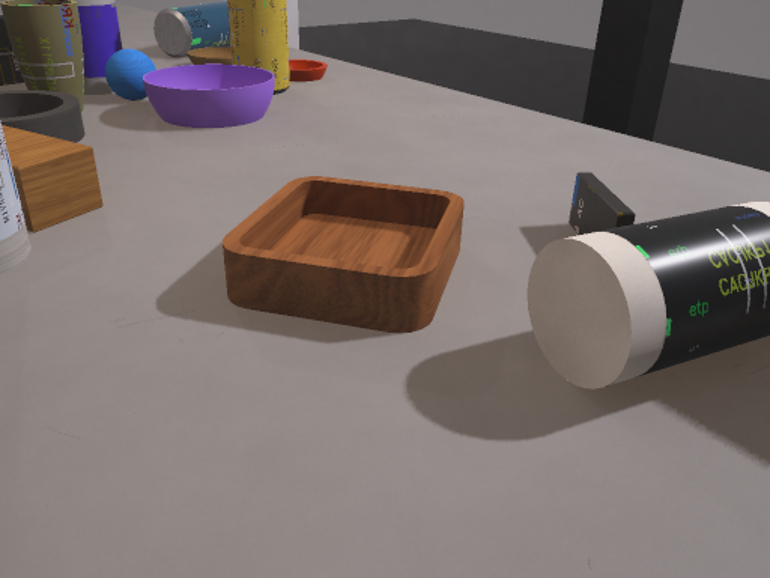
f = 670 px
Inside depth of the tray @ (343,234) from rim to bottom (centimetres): 1.9
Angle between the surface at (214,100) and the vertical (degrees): 8
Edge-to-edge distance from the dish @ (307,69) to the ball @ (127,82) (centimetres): 12.9
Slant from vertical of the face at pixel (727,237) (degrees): 67
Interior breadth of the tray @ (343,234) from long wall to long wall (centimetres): 7.7
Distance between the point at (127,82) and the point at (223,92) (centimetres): 12.0
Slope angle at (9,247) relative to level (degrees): 90
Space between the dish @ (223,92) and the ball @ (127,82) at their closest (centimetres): 1.8
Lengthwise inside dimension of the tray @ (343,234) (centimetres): 8.6
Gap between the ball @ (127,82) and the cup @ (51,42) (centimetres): 2.2
